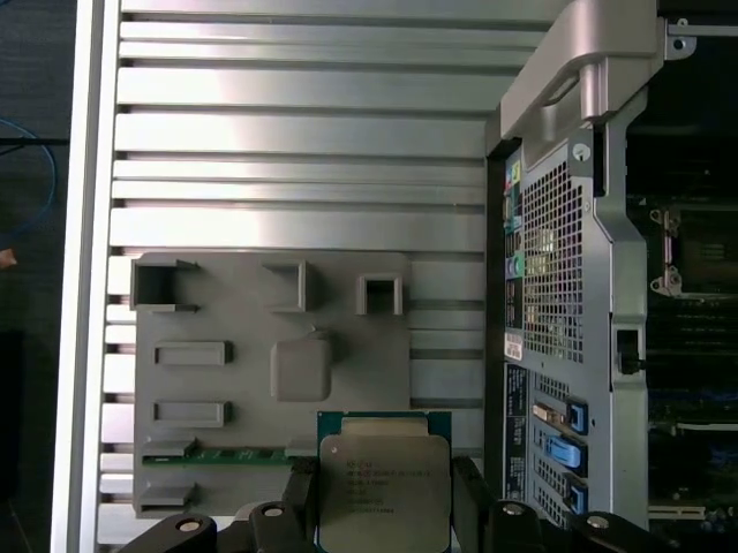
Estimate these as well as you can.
Given point <483, 467> and point <670, 91>, return the one farther from the camera.
Options: point <670, 91> | point <483, 467>
point <483, 467>
how far between the cpu near <384, 484> and the tray near <232, 381>
Options: 246 mm | 129 mm
246 mm
Camera-to-tray near <232, 381> range?
Options: 171 mm | 361 mm
361 mm
